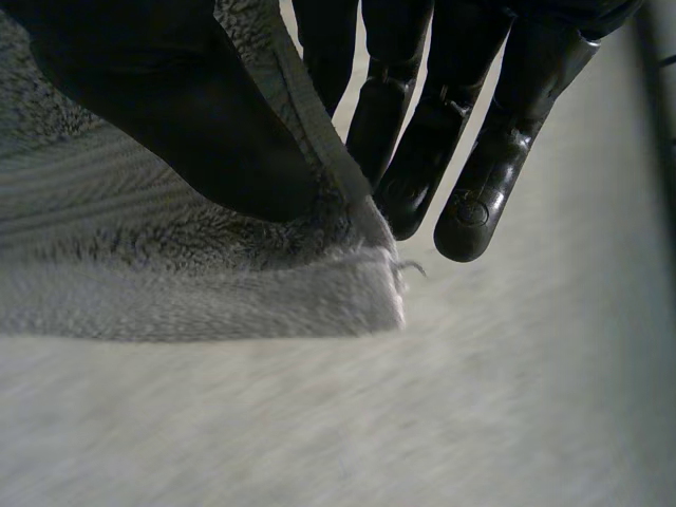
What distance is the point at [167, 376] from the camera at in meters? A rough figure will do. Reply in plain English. Depth: 0.54 m.
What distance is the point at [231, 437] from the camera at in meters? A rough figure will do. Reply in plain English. Depth: 0.58 m.
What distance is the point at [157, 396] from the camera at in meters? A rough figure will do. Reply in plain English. Depth: 0.54 m.
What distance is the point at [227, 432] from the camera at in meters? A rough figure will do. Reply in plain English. Depth: 0.58 m.
